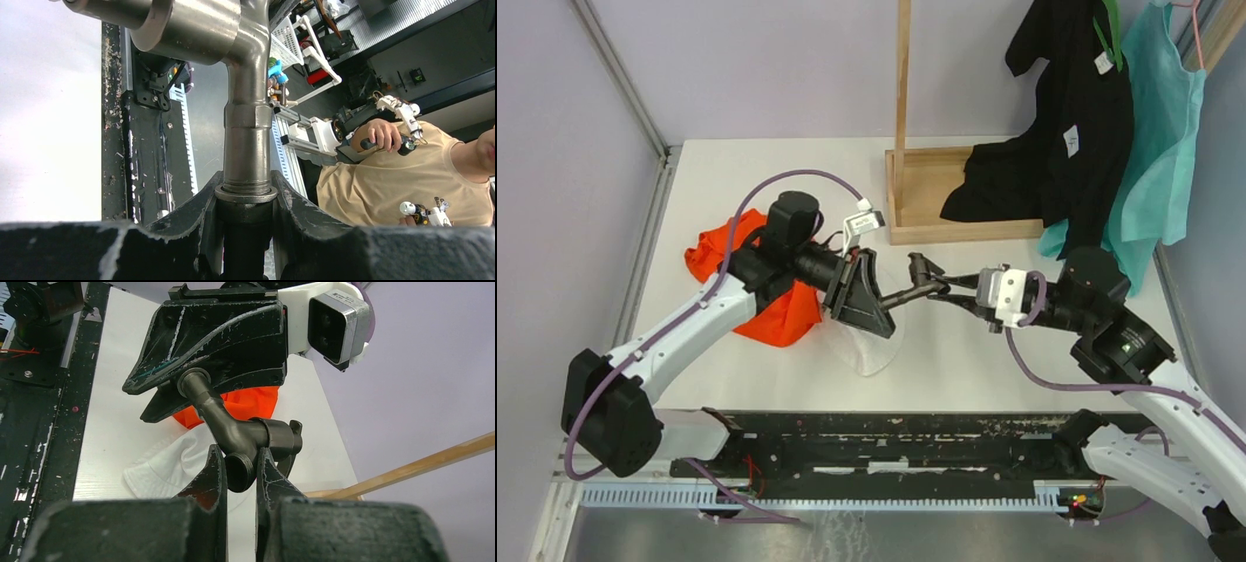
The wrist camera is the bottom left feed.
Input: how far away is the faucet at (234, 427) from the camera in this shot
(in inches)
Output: Somewhere near 6.0 in.
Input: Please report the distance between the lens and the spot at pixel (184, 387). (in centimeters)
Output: I'd estimate 18.0 cm.
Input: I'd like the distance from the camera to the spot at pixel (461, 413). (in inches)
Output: About 22.1 in.
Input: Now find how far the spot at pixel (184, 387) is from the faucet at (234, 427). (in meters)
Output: Close to 0.054 m.
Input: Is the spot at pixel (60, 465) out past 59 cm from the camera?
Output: No
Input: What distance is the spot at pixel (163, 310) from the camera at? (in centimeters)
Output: It's roughly 19.5 cm from the lens.
